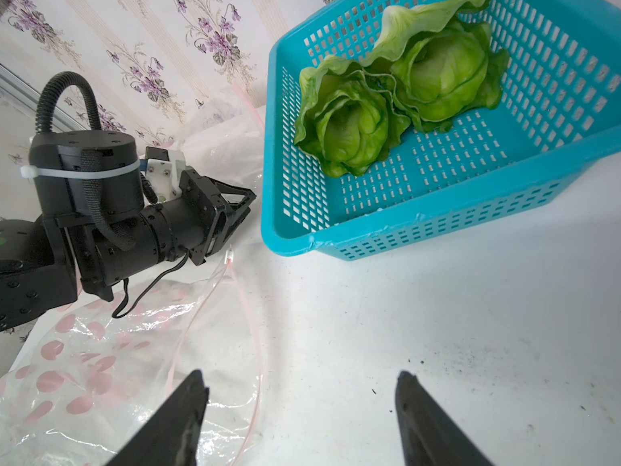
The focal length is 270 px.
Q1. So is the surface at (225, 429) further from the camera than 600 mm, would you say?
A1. no

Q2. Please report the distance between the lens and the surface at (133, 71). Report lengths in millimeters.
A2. about 573 mm

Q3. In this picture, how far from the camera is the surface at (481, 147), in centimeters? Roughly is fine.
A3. about 29 cm

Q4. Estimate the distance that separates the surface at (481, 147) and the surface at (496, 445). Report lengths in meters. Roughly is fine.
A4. about 0.24 m

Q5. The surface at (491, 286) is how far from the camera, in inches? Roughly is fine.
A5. about 9 in

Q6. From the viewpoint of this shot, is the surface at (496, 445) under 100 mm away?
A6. no

